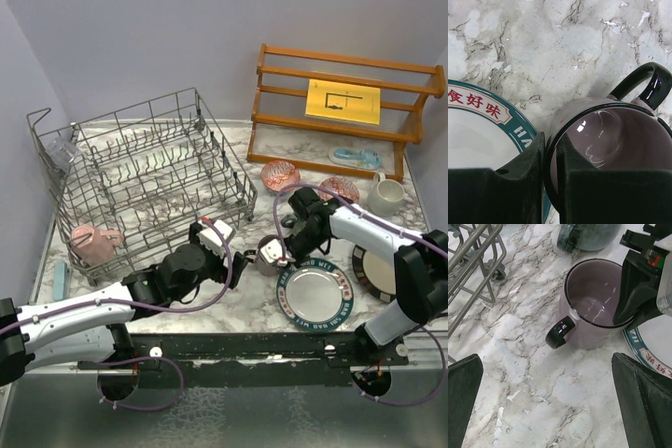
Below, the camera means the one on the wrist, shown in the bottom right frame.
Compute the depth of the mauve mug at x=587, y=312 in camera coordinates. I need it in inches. 12.6 in
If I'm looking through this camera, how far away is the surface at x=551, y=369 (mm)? 305 mm
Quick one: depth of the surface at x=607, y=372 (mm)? 311 mm
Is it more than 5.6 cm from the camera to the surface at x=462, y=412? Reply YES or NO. YES
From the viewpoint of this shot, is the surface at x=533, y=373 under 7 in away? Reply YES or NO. NO
